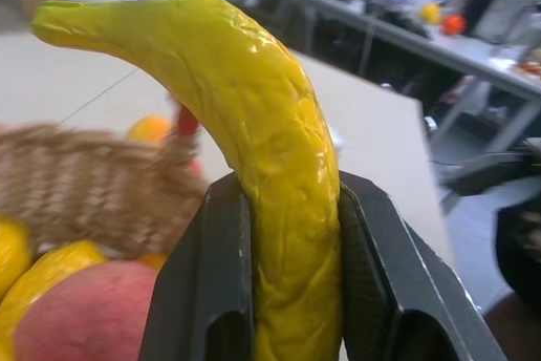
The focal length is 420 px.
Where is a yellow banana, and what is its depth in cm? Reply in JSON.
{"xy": [255, 164], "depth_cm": 8.0}
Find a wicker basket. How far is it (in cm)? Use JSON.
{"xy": [61, 189], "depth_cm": 24.4}
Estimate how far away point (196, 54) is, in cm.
9.2
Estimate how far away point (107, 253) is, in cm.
24.8
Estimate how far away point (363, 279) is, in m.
0.06
